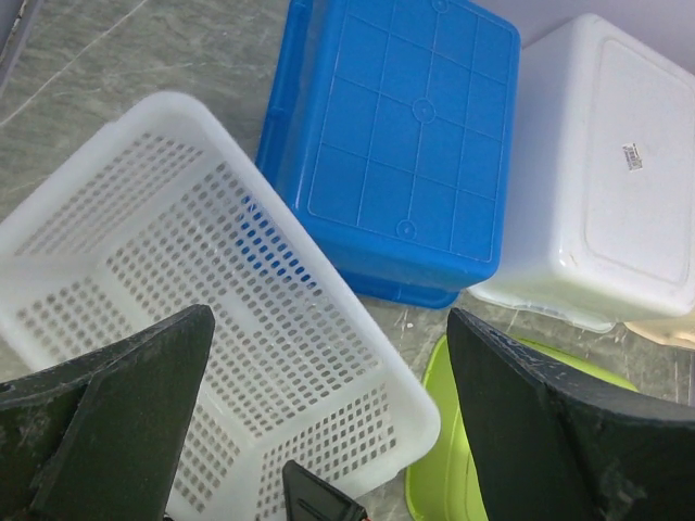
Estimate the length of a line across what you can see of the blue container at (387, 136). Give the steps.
Real size ≈ 29.5 cm
Edges: (262, 136), (508, 159)
Apparent size = sqrt((508 - 262)^2 + (159 - 136)^2) = 247 px
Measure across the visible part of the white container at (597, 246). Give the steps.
Real size ≈ 41.8 cm
Edges: (576, 324), (638, 41)
Apparent size = sqrt((638 - 576)^2 + (324 - 41)^2) = 290 px
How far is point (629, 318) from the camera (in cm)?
62.6
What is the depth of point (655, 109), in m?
0.584
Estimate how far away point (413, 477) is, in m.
0.538
